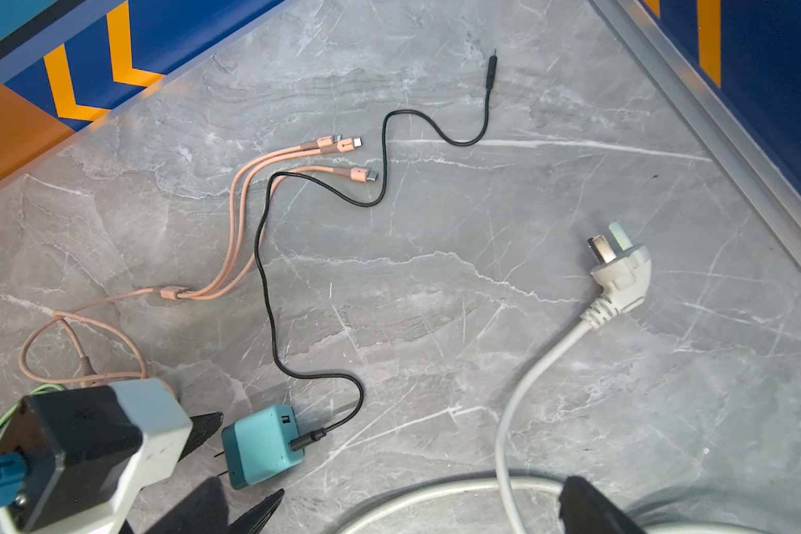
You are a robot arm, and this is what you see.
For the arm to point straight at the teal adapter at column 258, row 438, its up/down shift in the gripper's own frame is 9.8cm down.
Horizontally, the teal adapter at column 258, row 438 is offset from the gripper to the left.
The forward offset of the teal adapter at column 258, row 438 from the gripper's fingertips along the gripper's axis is 11.0cm.
